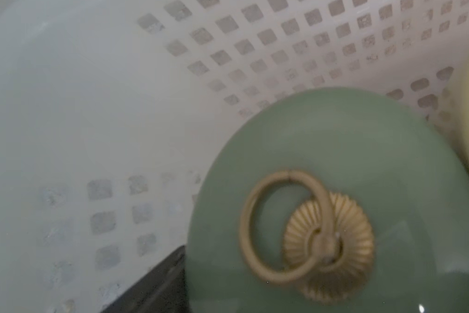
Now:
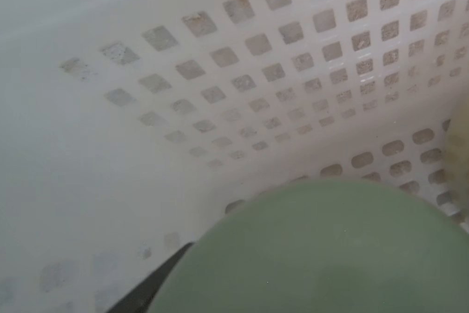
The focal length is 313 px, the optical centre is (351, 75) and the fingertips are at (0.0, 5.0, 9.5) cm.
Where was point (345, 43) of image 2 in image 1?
[346, 0]
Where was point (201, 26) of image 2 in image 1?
out of view
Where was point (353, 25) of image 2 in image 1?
out of view
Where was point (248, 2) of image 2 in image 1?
out of view
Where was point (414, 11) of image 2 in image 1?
out of view
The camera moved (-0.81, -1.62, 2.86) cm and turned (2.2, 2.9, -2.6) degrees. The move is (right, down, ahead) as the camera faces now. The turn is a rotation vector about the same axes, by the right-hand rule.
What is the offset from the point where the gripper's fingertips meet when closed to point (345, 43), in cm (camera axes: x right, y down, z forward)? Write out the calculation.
Same point in image 1: (346, 0)
Lens distortion: small
Corrected for the turn = (346, 0) rotated by (-2.2, -2.9, 2.6) degrees = (333, 12)
Parallax in y = 12 - 43 = -31 px
Pixels from centre = 12 - 75 = -63 px
Depth = (focal length * move down - pixels from centre * move ahead) / parallax = (313 * (-1.62) - (-63) * 2.86) / (-31) = (-507.06 - (-180.18)) / (-31) = -326.88 / (-31) = 10.5 cm
Right of the camera = (x - centre x) * depth / focal length = (345 - 351) * 10.5 / 313 = -0.2 cm
Down from the camera = (y - centre y) * depth / focal length = (43 - 75) * 10.5 / 313 = -1.1 cm
From the fingertips = (right, down, depth) - fingertips = (-0.2, -1.1, 10.5) - (0.0, 5.0, 9.5) = (-0.2, -6.1, 1.0) cm
Would closing now pinch that exact spot? no
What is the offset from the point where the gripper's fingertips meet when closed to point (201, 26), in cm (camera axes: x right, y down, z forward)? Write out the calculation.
Same point in image 1: out of view, so can't triangulate
Depth ≈ 7.9 cm
Right of the camera = (x - centre x) * depth / focal length = (201 - 351) * 7.9 / 313 = -3.8 cm
Down from the camera = (y - centre y) * depth / focal length = (26 - 75) * 7.9 / 313 = -1.2 cm
From the fingertips = (right, down, depth) - fingertips = (-3.8, -1.2, 7.9) - (0.0, 5.0, 9.5) = (-3.8, -6.2, -1.6) cm
Would closing now pinch that exact spot? no
